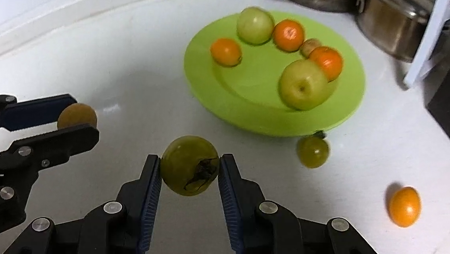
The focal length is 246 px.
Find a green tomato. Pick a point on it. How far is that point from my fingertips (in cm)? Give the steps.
Where the fingertips would meet: pixel (191, 163), depth: about 12.9 cm
Green tomato: pixel (189, 168), depth: about 10.7 cm
Ahead = object depth - fingertip depth = 10.7 - 12.9 = -2.2 cm
Right of the fingertips: about -0.1 cm
Down from the fingertips: about -0.3 cm
Distance = sqrt(ahead^2 + right^2 + down^2) = sqrt((-2.2)^2 + (-0.1)^2 + (-0.3)^2) = 2.2 cm
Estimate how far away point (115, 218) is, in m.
0.072
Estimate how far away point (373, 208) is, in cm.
15.4
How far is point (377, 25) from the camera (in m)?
0.279
